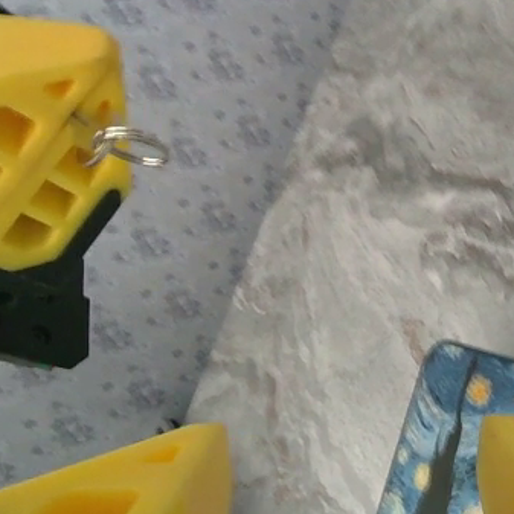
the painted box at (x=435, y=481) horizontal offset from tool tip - 3.6 centimeters right
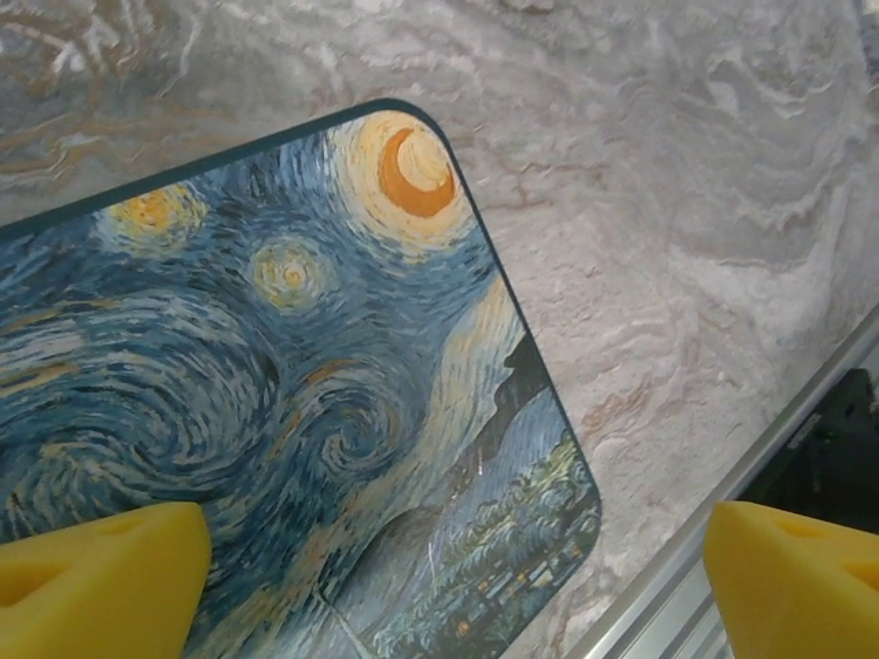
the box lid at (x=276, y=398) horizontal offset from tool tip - 3.2 centimeters left
